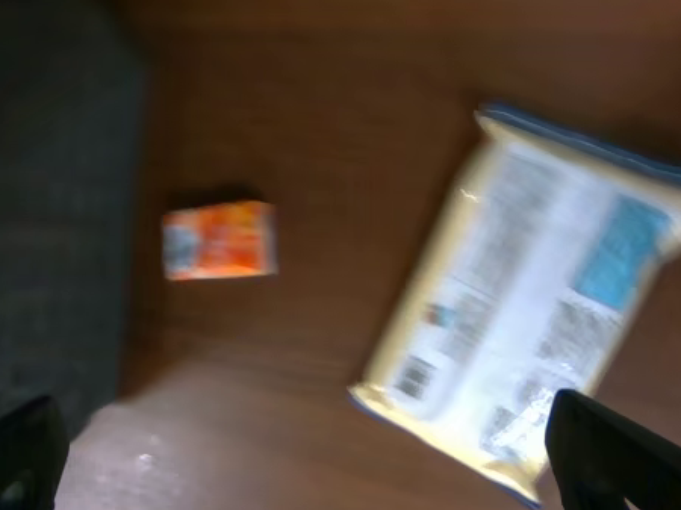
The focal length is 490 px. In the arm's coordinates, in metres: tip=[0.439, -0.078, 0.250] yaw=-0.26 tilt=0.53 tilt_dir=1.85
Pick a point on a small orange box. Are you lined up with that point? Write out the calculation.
Small orange box: pixel (220, 236)
Where the gripper would land: (413, 296)
Error right in the picture ≈ -0.137 m
Error up in the picture ≈ 0.038 m
Picture right, in the arm's axes = (cos(yaw), sin(yaw)) = (cos(-0.26), sin(-0.26)) = (0.966, -0.257)
Picture up, in the arm's axes = (-sin(yaw), cos(yaw)) = (0.257, 0.966)
Move = error right · picture right + error up · picture up = -0.137 · (0.966, -0.257) + 0.038 · (0.257, 0.966) = (-0.123, 0.072) m
Target = tip + move = (0.439, -0.078) + (-0.123, 0.072) = (0.316, -0.006) m
Length of the move = √((-0.123)² + 0.072²) = 0.143 m
Lined up (within 0.02 m)? 0.143 ≥ 0.02, so no
